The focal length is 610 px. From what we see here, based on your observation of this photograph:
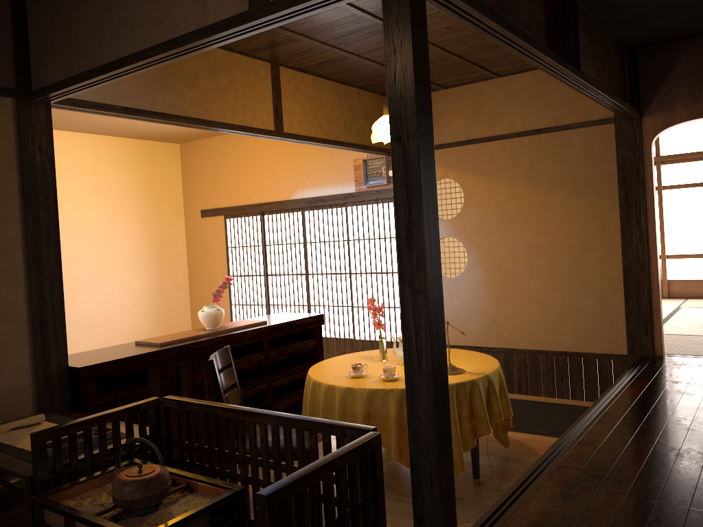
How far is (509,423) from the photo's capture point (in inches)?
163

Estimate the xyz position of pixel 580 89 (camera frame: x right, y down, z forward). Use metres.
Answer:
(1.45, -0.99, 3.86)

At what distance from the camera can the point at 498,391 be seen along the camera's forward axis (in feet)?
12.8

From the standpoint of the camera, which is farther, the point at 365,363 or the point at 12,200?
the point at 365,363

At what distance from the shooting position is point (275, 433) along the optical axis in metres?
2.31

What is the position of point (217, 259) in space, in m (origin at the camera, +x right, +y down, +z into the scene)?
(-1.81, 0.18, 8.18)

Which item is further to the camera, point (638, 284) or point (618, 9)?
point (638, 284)

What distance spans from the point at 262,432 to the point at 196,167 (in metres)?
6.51

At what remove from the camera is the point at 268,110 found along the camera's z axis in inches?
191

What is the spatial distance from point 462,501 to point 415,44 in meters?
2.74

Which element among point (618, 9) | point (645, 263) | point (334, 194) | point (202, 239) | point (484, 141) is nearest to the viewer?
point (618, 9)

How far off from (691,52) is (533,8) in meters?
2.42

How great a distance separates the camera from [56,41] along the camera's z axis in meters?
3.14

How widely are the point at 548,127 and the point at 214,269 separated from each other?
4.74 m

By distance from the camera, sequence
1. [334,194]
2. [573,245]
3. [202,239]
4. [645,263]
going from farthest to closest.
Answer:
[202,239]
[334,194]
[573,245]
[645,263]

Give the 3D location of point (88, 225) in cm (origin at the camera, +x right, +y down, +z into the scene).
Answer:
(-318, -25, 735)

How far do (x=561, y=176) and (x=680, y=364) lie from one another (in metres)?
1.85

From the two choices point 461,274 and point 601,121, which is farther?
point 461,274

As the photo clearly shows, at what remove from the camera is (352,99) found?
19.0ft

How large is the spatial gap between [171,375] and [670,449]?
2862 millimetres

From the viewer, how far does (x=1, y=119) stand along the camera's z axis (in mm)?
3182

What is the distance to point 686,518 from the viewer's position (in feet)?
7.63

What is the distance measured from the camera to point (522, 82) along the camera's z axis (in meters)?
5.68
